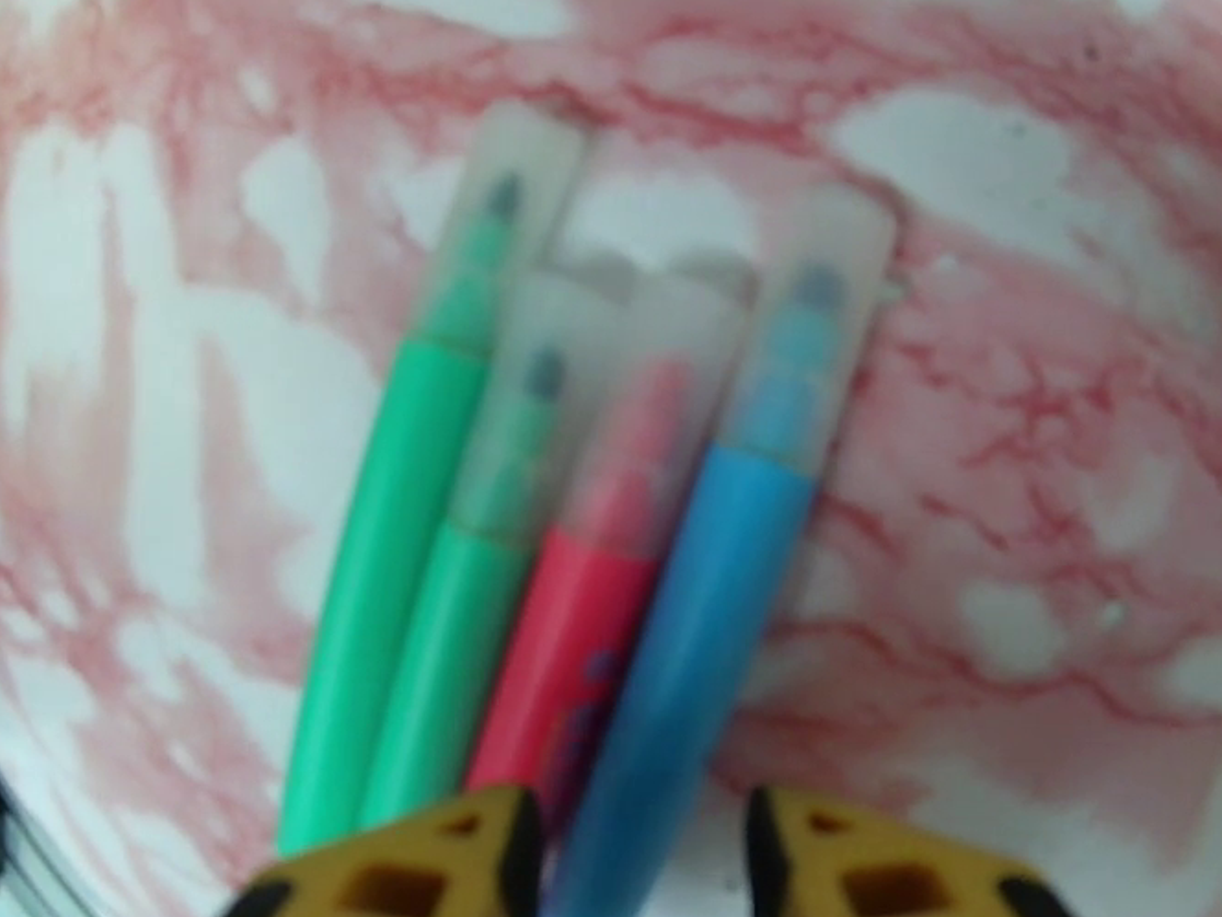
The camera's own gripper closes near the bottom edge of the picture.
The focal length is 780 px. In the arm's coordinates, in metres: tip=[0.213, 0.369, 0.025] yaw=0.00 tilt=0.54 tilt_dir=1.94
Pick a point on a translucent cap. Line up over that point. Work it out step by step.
Translucent cap: pixel (818, 312)
Spot straight below the gripper: (678, 807)
Gap right in the image: about 0.018 m
Gap up in the image: about 0.068 m
Image right, in the arm's axes = (cos(yaw), sin(yaw)) = (cos(0.00), sin(0.00)) = (1.000, 0.000)
Image up, in the arm's axes = (-sin(yaw), cos(yaw)) = (0.000, 1.000)
Move = gap right * image right + gap up * image up = 0.018 * (1.000, 0.000) + 0.068 * (0.000, 1.000) = (0.018, 0.068) m
Goal = tip + move = (0.213, 0.369) + (0.018, 0.068) = (0.231, 0.437) m
Distance to move = sqrt(0.018^2 + 0.068^2) = 0.070 m
Lined up before the move (within 0.02 m)? 0.070 >= 0.02, so no
